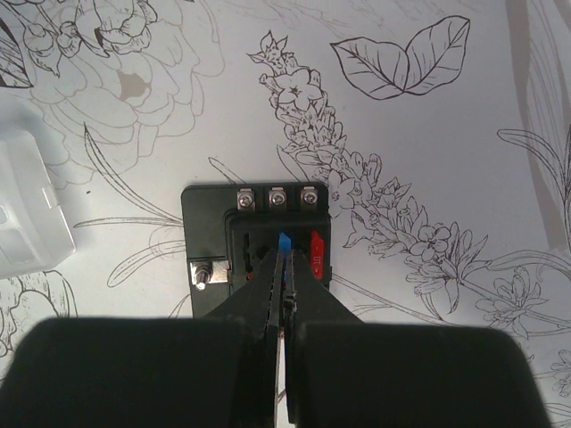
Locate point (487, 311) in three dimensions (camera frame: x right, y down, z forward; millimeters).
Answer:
(120, 58, 210)

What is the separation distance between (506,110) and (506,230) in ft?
0.22

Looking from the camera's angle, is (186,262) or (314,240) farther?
(186,262)

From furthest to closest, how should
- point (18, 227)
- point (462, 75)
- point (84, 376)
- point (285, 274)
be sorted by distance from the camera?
point (462, 75), point (18, 227), point (285, 274), point (84, 376)

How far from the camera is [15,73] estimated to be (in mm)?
145

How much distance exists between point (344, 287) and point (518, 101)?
0.429 feet

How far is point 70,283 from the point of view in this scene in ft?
0.57

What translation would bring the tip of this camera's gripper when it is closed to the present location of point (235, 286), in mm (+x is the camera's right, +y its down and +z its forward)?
(-19, 16, 19)

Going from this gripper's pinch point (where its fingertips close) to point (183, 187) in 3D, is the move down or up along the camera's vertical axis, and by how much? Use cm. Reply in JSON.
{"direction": "up", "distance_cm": 3.1}

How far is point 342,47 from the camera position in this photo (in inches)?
6.22

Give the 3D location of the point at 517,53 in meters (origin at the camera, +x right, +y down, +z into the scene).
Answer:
(0.111, -0.079, 0.168)

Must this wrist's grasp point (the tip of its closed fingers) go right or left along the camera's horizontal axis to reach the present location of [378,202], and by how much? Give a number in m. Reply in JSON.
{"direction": "right", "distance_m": 0.052}

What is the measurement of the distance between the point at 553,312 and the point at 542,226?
0.202 feet

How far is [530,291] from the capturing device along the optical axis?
21.0 cm

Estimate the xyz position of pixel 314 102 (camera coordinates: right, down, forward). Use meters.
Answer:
(0.012, -0.053, 0.163)

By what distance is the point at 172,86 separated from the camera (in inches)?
6.06

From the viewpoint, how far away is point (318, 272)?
0.535ft

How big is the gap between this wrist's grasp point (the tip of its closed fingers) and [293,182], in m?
0.04

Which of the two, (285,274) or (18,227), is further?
(18,227)

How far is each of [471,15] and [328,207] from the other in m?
0.11

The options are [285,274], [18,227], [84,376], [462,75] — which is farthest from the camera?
[462,75]

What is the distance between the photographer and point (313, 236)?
0.520ft

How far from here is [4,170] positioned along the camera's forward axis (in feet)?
0.47

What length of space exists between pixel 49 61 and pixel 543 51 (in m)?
0.23

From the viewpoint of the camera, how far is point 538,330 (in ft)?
0.72

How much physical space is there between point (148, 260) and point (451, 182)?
16.1 centimetres
